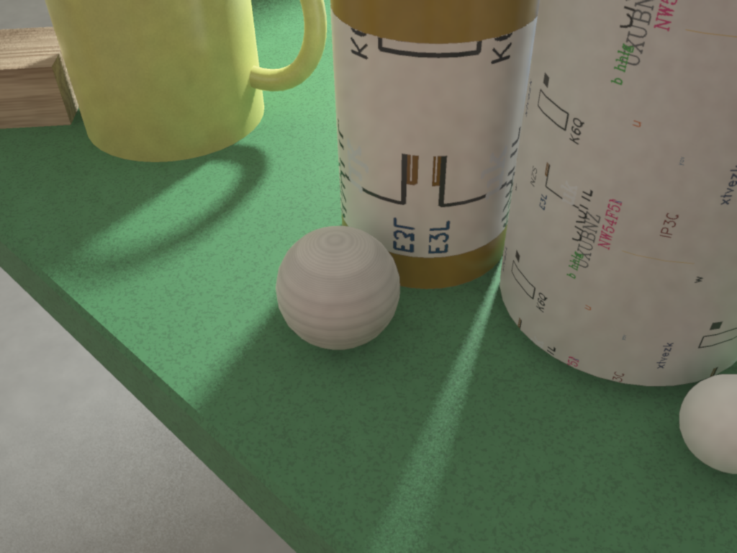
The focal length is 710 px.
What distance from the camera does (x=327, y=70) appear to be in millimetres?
389

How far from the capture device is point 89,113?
31.8 cm

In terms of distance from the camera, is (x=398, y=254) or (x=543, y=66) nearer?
(x=543, y=66)

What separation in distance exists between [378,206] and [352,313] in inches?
1.78

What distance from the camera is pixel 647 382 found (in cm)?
21.3

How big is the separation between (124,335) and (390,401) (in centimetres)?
9.5

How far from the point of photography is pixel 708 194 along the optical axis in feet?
0.550

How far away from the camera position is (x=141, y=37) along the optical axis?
28.4 centimetres

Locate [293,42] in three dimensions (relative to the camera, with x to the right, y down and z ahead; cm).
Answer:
(-4.4, -13.8, 41.7)

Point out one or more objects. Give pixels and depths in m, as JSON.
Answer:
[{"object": "ball", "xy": [337, 287], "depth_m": 0.208}]

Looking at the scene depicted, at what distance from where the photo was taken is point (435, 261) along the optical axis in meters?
0.248

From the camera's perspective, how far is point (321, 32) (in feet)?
1.008

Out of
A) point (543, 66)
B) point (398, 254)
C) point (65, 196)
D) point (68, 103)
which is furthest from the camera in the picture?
point (68, 103)

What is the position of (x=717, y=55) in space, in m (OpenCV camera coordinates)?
(0.072, -0.046, 0.147)

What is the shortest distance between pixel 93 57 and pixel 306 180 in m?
0.101

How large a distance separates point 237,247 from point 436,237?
0.082 m

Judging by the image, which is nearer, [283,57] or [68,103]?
[68,103]

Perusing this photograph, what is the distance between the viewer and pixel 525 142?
0.204 m
